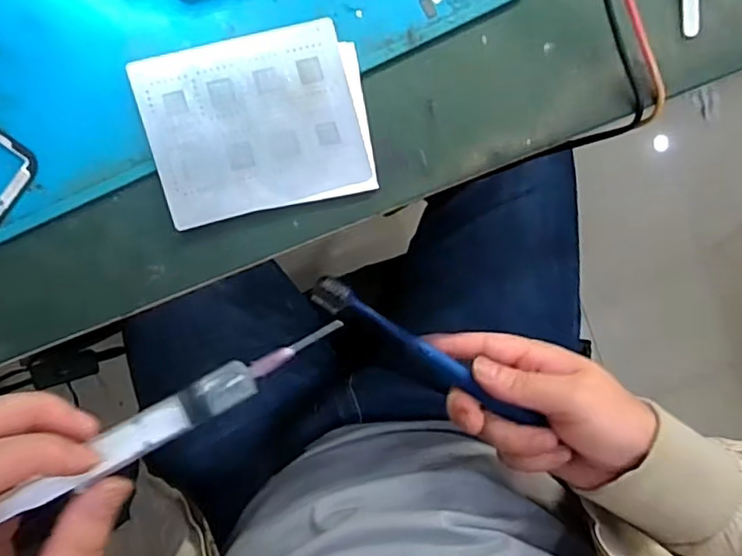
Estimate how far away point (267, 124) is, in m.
0.289
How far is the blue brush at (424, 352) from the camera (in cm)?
36.9
